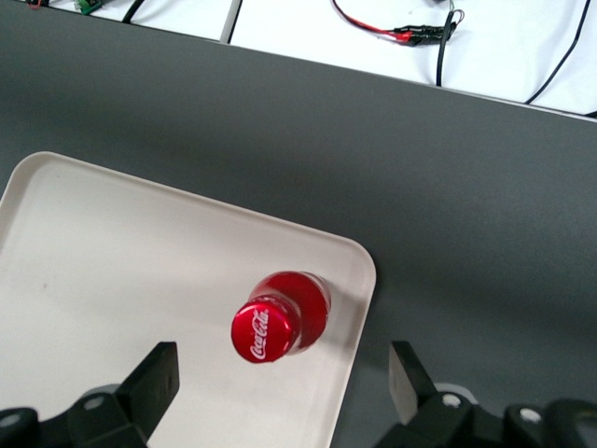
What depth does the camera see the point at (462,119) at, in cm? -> 34.4 cm from the camera.
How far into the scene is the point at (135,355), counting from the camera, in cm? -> Maybe 33.7 cm.
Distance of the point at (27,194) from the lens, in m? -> Roughly 0.368 m from the viewpoint.
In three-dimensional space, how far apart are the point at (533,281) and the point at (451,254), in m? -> That's roughly 0.075 m.
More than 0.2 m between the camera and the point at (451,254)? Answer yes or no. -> yes
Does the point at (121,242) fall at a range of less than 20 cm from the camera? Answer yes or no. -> no
